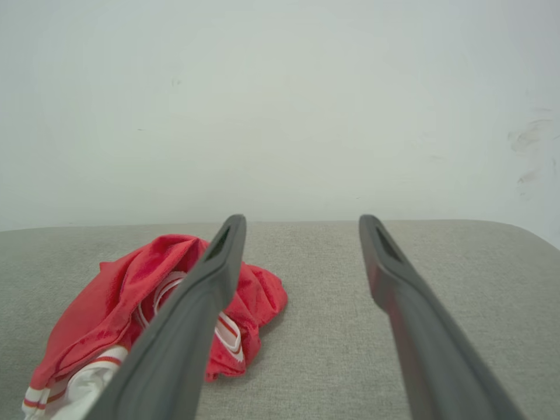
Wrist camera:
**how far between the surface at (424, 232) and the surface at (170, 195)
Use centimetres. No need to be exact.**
58 centimetres

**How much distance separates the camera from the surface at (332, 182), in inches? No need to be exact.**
25 inches

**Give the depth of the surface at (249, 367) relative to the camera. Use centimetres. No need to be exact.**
25 centimetres

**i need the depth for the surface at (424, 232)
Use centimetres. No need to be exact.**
44 centimetres

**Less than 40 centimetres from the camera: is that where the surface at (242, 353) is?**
yep

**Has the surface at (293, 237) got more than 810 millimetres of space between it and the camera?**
nope

